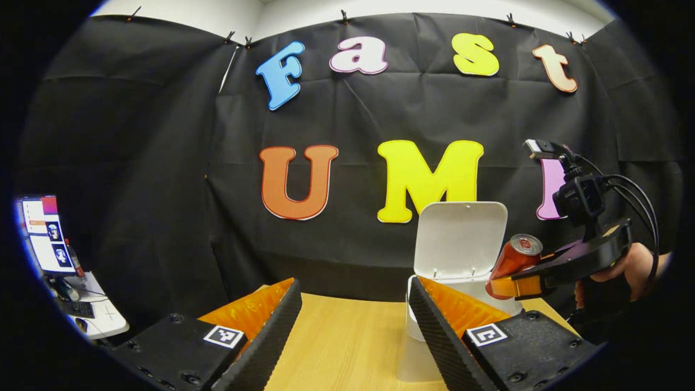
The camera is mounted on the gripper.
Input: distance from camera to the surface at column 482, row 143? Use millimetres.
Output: 603
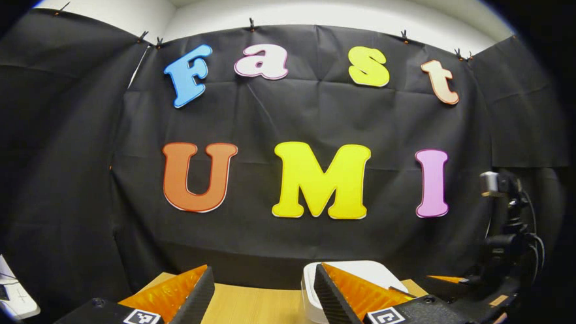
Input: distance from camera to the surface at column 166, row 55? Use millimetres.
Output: 830
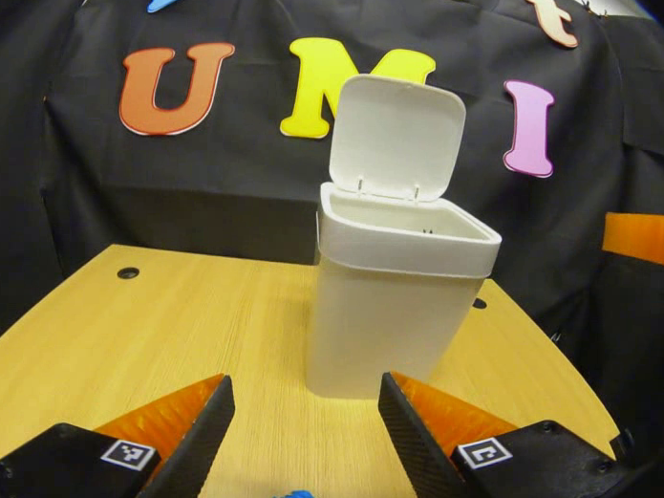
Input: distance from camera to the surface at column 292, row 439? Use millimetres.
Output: 265
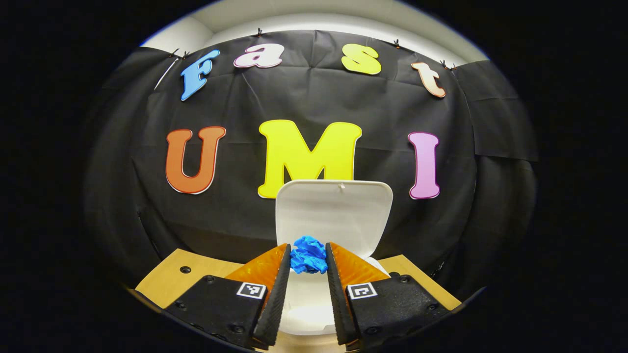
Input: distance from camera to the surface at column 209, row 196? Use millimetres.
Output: 476
